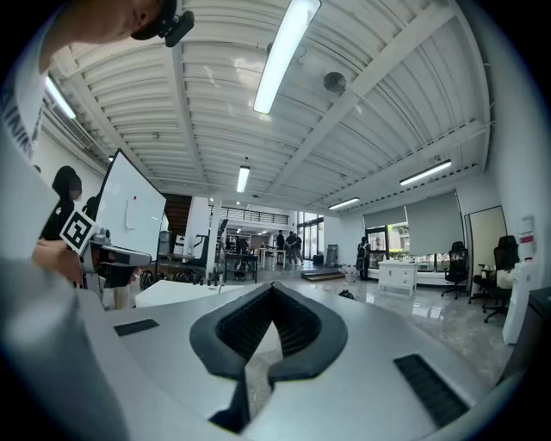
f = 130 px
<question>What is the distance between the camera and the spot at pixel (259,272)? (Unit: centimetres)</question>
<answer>roughly 451.8 cm</answer>
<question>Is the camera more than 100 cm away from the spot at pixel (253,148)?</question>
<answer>yes</answer>
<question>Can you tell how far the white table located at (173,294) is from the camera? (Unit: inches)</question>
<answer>roughly 45.4 in</answer>
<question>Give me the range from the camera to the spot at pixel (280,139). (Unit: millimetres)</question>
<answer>roughly 2074 mm</answer>
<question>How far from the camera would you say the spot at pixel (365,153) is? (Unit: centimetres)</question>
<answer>roughly 207.4 cm</answer>
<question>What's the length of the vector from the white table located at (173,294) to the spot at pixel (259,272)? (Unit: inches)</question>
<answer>roughly 142.2 in</answer>
